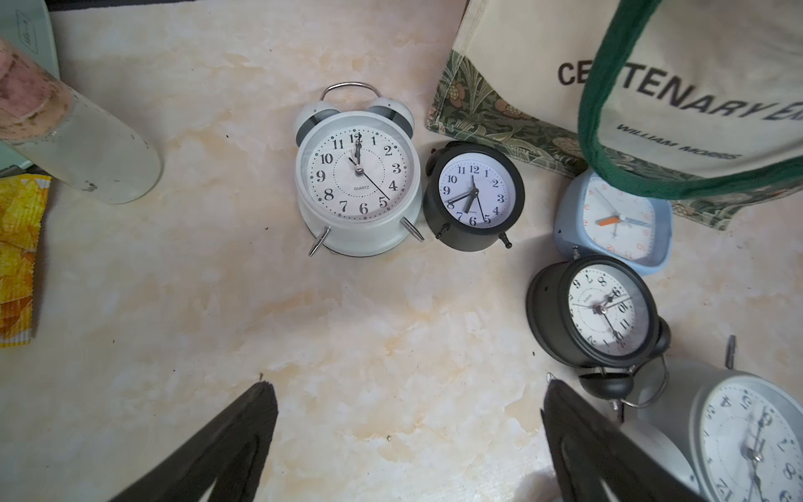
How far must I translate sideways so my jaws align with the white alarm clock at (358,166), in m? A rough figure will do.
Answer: 0.04 metres to the left
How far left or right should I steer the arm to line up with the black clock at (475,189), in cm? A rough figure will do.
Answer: 6 centimetres to the right
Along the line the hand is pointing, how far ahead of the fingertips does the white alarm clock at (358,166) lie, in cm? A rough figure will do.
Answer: Around 17 centimetres
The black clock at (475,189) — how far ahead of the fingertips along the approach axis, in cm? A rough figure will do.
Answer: Around 19 centimetres
